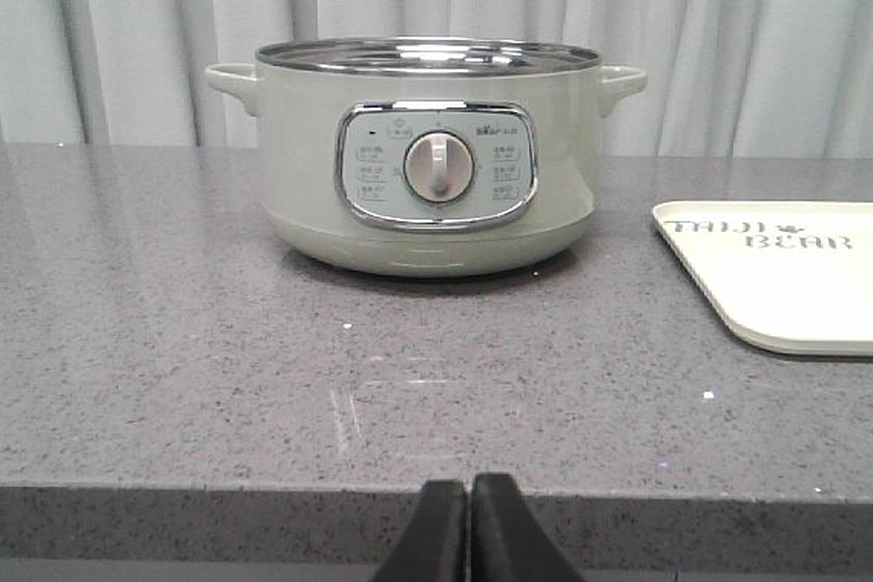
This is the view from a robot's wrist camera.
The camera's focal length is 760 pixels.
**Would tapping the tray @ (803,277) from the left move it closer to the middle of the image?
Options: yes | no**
no

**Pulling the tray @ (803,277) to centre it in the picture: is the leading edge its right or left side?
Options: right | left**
left

